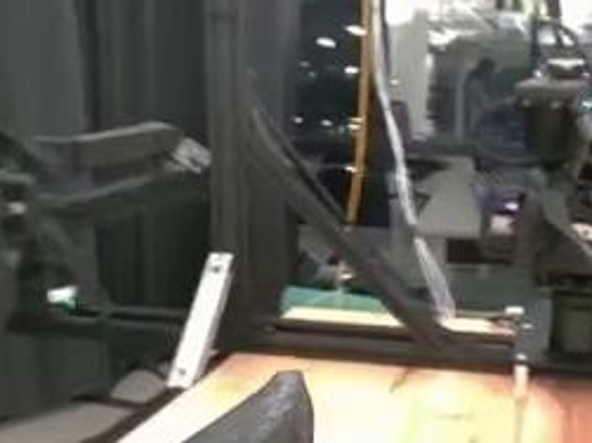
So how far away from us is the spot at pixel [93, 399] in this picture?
280 centimetres
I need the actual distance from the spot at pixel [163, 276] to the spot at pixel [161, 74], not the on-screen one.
76 centimetres
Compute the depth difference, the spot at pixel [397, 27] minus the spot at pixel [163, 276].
62 centimetres
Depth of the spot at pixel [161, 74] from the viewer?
295 centimetres
